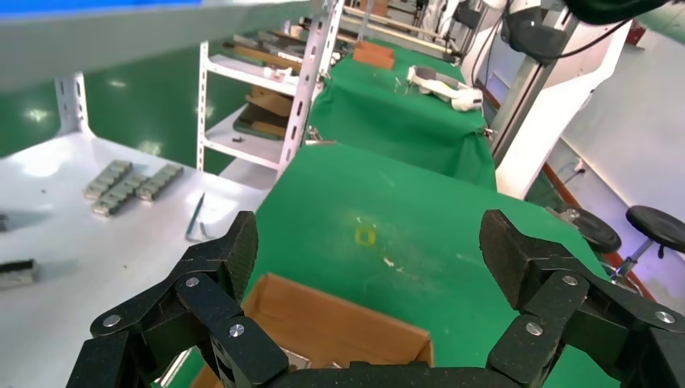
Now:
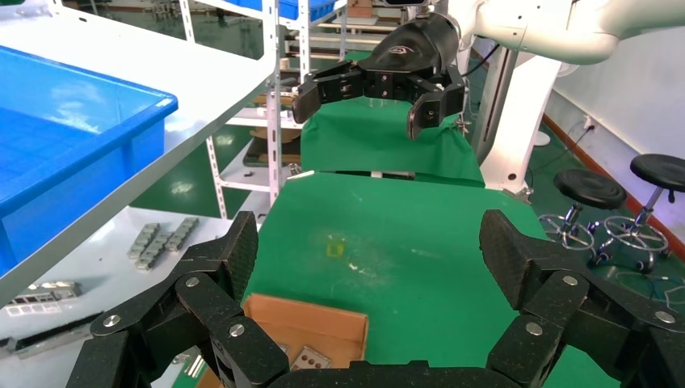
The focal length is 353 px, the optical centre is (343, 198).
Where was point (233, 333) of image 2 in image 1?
on the gripper
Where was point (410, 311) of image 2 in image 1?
[465, 333]
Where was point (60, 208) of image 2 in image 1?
out of view
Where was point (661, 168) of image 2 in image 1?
[656, 221]
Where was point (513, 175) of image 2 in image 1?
hidden
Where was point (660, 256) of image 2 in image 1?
hidden
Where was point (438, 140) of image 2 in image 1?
[459, 143]
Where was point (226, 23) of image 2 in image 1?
out of view
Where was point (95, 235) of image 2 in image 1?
[40, 160]
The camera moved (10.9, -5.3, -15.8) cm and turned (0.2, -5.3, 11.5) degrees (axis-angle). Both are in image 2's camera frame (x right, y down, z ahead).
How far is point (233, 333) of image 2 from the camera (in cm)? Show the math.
Same point in image 1: it moves with the camera, so can't triangulate
Depth by eye ≈ 8.6 cm
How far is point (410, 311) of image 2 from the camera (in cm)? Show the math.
Same point in image 1: (465, 333)
Lens distortion: small
Corrected for the turn = (465, 333) rotated by (-0.2, 5.3, -11.5) degrees = (529, 308)
Shift in x = 529 − 410 = 119 px
Pixels from centre = 529 − 343 = 186 px
Depth = (focal length × move right − pixels from centre × move ahead) ÷ shift = (353 × 10.9 − 186 × (-15.8)) ÷ 119 = (3847.7 − (-2938.8)) ÷ 119 = 6786.5 ÷ 119 = 57.0 cm
